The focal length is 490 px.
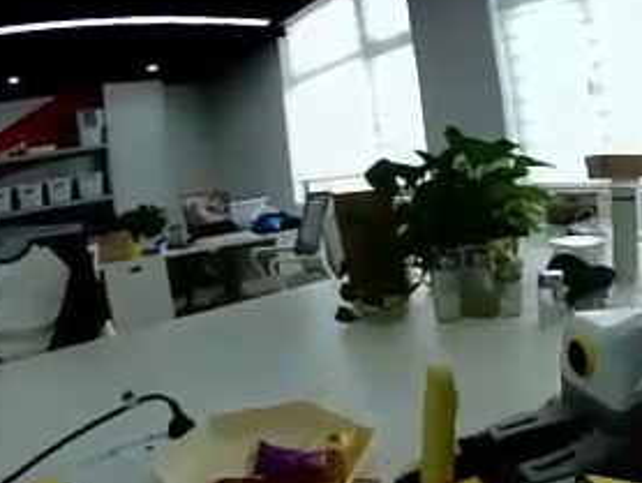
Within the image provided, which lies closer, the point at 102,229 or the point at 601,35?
the point at 601,35

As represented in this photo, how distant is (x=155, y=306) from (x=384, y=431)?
2497mm

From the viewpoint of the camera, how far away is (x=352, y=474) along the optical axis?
14.44 inches

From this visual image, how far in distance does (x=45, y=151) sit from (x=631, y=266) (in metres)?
4.815

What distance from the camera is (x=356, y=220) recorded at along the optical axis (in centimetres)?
114.5

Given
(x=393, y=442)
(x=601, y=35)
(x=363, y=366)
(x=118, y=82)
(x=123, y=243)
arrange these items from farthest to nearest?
(x=118, y=82)
(x=123, y=243)
(x=601, y=35)
(x=363, y=366)
(x=393, y=442)

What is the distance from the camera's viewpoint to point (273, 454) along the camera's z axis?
392 millimetres

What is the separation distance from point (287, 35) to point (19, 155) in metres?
2.836

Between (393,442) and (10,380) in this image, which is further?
(10,380)

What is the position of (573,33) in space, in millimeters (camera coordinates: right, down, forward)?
(1274, -1081, 2070)

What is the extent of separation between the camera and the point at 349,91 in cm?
357.0

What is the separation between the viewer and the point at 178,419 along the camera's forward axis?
52.7cm

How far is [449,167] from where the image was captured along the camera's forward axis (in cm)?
95.7

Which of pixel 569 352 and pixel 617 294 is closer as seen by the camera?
pixel 569 352

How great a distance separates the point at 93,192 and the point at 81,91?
1.258 m

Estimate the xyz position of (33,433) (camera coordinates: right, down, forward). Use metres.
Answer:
(-0.398, 0.255, 0.543)

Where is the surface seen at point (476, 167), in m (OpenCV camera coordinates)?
(0.312, -0.151, 0.934)

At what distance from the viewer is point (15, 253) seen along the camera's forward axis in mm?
1024

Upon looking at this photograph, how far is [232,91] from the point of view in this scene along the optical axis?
16.293 ft

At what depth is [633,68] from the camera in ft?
6.092

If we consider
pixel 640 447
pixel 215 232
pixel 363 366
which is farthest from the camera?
pixel 215 232

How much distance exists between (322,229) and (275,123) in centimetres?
199.6

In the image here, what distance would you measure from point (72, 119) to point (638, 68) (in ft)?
16.375
